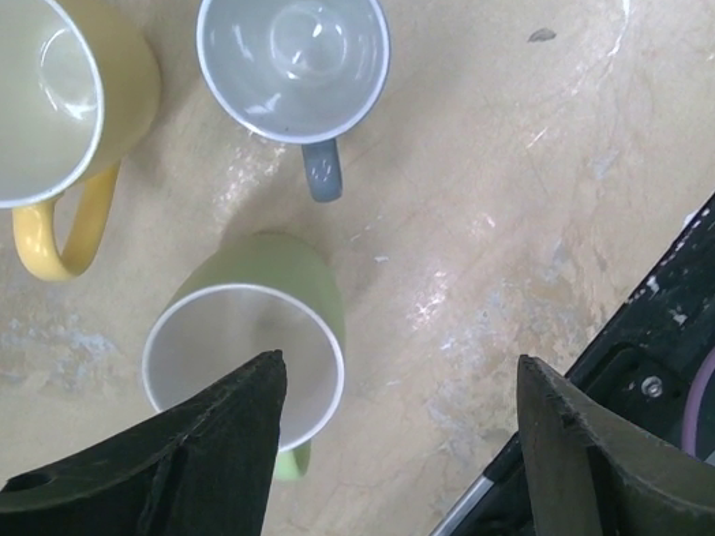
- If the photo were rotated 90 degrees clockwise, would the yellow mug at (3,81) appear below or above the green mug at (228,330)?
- Above.
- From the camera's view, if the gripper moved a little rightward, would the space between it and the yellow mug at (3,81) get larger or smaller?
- Larger.
